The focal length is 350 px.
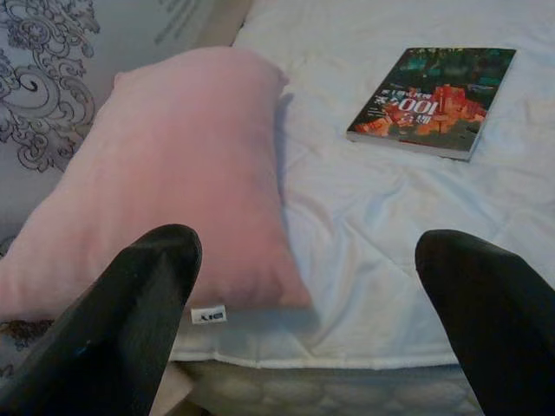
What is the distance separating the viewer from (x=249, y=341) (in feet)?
1.193

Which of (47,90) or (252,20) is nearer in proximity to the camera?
(47,90)

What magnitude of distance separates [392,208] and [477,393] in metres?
0.303

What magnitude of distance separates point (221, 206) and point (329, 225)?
0.427 feet

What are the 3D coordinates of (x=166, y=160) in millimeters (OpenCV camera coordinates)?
(-100, -42, 314)

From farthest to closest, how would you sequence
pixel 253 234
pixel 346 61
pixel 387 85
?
pixel 346 61, pixel 387 85, pixel 253 234

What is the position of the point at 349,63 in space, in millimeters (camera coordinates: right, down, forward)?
(117, -245, 598)

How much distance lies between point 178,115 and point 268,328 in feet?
0.758

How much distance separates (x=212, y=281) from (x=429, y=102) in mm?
346

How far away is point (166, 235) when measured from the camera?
3.63 inches

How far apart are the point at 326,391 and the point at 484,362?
35.7 centimetres

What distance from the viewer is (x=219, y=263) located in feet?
0.951

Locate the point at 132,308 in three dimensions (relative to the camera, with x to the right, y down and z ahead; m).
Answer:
(-0.027, 0.018, 0.063)

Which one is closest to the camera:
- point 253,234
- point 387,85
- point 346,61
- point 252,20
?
point 253,234

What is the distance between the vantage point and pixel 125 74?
0.528 m

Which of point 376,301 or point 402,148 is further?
point 402,148

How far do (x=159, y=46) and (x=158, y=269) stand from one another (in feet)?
2.297

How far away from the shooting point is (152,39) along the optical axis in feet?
2.124

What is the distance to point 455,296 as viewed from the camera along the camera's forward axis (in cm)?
8.5

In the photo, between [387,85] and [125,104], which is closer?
[125,104]

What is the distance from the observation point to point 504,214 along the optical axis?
1.071 feet

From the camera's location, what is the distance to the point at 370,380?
355 mm

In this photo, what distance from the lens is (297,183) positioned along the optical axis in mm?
436
